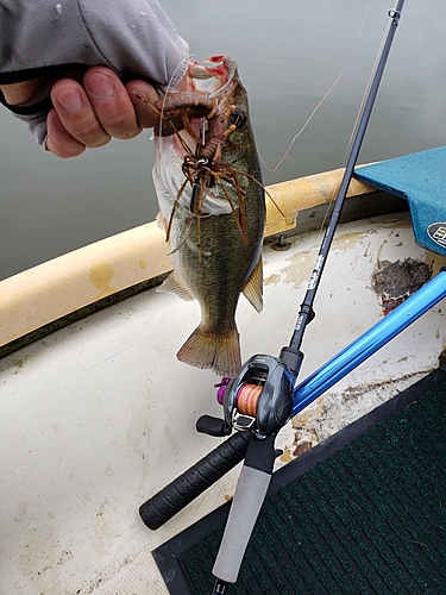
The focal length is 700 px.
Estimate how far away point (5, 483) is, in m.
0.760
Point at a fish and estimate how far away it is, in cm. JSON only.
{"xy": [212, 206], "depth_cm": 60.5}
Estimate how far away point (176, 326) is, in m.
0.882
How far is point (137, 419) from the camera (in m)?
0.840
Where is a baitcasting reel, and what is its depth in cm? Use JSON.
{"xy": [253, 399], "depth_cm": 62.6}
